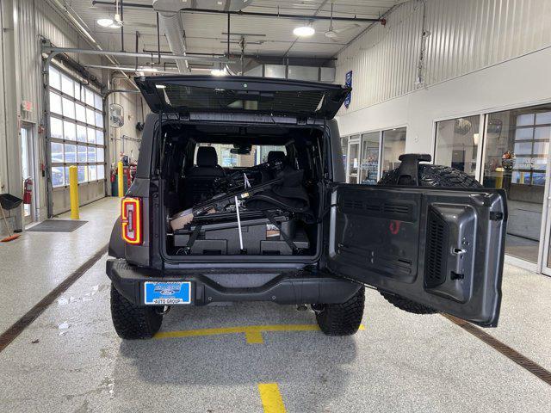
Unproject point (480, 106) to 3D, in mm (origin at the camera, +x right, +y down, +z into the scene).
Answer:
(3311, -1617, 6562)

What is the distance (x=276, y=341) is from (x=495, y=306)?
1.76 meters

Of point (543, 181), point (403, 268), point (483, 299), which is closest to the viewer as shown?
point (483, 299)

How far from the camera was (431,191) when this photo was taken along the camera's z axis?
211cm

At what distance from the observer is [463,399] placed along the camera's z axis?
2457 millimetres

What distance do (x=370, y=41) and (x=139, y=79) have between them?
10.3 metres

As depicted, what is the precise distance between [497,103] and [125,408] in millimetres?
6359

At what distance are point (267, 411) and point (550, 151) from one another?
5031mm

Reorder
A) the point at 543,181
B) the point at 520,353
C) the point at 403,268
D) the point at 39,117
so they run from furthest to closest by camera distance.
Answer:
the point at 39,117 → the point at 543,181 → the point at 520,353 → the point at 403,268

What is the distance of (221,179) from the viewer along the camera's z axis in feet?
14.2

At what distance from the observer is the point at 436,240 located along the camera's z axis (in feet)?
6.79

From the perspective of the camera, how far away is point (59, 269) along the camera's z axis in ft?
16.7

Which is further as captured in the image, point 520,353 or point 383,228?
point 520,353

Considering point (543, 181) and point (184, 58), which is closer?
point (543, 181)

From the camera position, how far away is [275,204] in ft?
10.1

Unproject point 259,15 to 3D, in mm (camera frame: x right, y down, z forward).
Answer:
(-392, -4689, 10008)

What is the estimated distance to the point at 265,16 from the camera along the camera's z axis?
10156 millimetres

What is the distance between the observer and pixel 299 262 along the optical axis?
9.25ft

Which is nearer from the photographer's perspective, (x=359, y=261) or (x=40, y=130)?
(x=359, y=261)

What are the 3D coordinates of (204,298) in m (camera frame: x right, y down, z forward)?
(-0.45, 0.58, 2.57)

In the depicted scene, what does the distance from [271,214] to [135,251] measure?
1017 millimetres

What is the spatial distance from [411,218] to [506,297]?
10.1ft

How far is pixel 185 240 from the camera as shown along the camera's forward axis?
315cm
